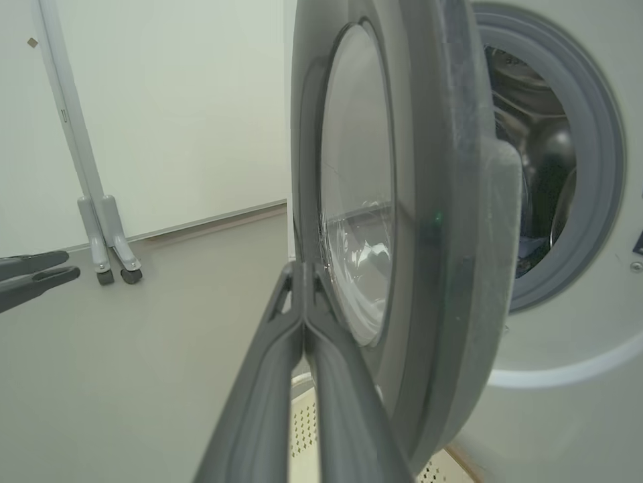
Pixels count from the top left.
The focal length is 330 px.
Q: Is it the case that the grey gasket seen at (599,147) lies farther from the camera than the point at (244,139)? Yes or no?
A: No
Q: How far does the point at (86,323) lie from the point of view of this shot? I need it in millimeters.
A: Its depth is about 750 mm.
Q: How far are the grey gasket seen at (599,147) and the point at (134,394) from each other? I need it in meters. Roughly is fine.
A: Roughly 0.76 m.
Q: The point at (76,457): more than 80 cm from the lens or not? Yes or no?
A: No
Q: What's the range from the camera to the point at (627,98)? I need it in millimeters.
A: That's 262 mm.
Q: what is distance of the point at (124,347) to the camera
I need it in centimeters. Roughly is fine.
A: It's roughly 69 cm from the lens.
